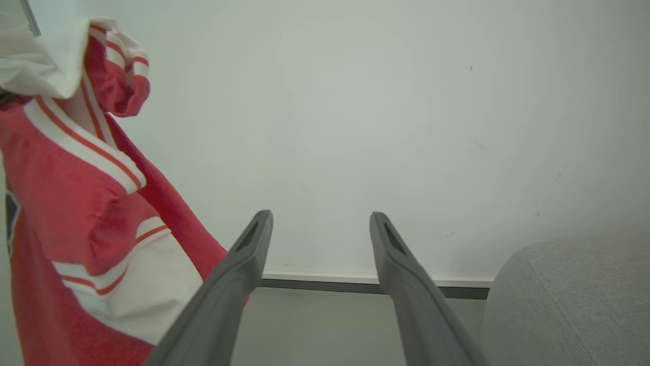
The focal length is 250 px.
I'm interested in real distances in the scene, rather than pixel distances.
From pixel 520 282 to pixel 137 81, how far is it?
47.8 cm

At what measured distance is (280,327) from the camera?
728mm

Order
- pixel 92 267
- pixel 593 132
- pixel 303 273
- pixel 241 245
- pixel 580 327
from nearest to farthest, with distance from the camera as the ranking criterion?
1. pixel 241 245
2. pixel 92 267
3. pixel 580 327
4. pixel 593 132
5. pixel 303 273

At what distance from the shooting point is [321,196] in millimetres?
681

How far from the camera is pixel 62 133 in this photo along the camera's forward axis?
0.136 m

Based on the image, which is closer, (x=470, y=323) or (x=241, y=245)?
(x=241, y=245)

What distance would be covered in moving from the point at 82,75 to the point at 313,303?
2.522 ft

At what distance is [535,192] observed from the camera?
1.739 ft

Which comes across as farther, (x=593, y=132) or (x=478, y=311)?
(x=478, y=311)

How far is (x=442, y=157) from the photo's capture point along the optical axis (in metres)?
0.556

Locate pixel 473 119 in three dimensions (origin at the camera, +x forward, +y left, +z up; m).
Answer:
(0.508, -0.313, 0.175)

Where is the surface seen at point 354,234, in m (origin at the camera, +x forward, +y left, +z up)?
(0.703, -0.086, -0.087)

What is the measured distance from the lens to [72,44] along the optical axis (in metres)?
0.130

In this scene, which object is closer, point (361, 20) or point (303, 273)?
point (361, 20)

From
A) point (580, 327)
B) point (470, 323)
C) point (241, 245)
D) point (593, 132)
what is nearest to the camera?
point (241, 245)

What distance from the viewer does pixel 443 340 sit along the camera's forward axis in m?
0.057

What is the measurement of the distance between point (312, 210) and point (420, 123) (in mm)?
358

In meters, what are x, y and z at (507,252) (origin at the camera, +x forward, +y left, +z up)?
(0.604, -0.460, -0.122)

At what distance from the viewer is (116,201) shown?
141 millimetres

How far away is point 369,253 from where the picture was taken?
717 millimetres

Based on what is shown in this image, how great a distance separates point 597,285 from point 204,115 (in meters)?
0.832

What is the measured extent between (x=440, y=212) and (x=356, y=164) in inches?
9.45

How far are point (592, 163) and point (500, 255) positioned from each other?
0.899 ft
